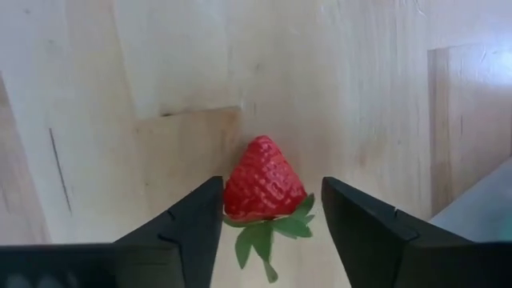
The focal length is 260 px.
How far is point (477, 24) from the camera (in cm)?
11.7
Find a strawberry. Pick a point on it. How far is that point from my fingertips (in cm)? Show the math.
Where the fingertips would meet: at (280, 188), depth: about 10.9 cm
Strawberry: at (266, 194), depth: about 9.3 cm
Ahead = object depth - fingertip depth = 9.3 - 10.9 = -1.6 cm
Right of the fingertips: about -0.7 cm
Down from the fingertips: about 0.0 cm
Distance = sqrt(ahead^2 + right^2 + down^2) = sqrt((-1.6)^2 + (-0.7)^2 + 0.0^2) = 1.7 cm
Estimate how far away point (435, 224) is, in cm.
12.8
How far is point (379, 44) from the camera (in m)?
0.114
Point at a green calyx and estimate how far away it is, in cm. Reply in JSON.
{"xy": [290, 225], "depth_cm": 10.0}
